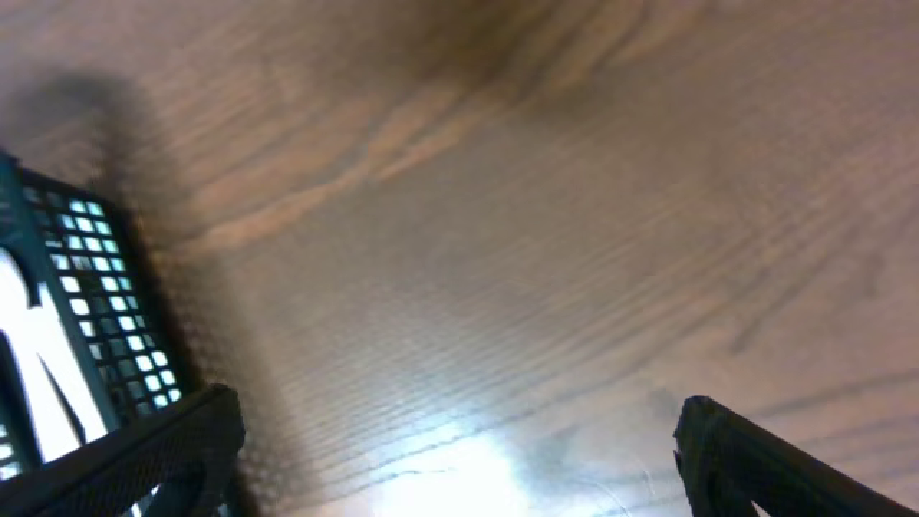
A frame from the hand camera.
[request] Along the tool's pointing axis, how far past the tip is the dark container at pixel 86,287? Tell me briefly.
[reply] 14 cm forward.
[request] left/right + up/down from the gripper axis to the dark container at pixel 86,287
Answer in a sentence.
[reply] The gripper should go 19 cm to the left and 4 cm down.
